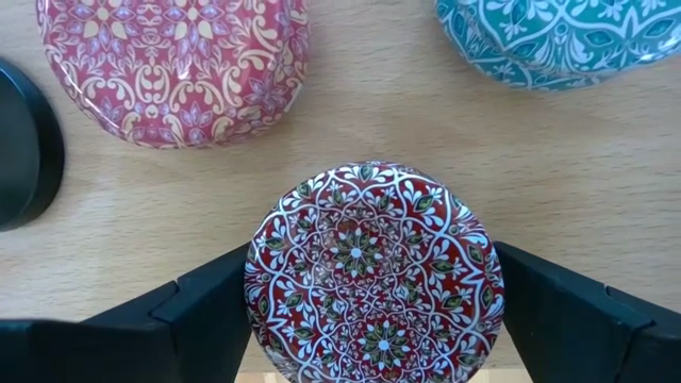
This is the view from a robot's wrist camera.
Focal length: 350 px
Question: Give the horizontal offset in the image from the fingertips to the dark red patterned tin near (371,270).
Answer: Left by 0.4 cm.

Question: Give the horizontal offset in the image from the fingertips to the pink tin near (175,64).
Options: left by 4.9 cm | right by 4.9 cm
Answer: left by 4.9 cm

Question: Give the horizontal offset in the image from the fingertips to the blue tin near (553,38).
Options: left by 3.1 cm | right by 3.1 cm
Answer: right by 3.1 cm

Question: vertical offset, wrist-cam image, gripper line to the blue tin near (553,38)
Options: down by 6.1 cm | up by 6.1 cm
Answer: up by 6.1 cm

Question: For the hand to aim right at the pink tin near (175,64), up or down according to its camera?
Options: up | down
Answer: up

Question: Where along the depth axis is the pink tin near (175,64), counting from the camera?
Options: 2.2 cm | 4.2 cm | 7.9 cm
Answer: 7.9 cm

